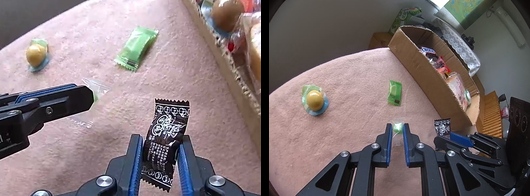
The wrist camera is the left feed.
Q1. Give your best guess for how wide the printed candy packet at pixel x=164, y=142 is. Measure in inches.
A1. 0.8 in

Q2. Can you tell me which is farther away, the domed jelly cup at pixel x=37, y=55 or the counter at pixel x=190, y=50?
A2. the domed jelly cup

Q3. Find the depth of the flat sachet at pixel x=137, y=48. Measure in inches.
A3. 7.8 in

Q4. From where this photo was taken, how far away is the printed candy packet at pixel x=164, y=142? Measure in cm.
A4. 11.2 cm

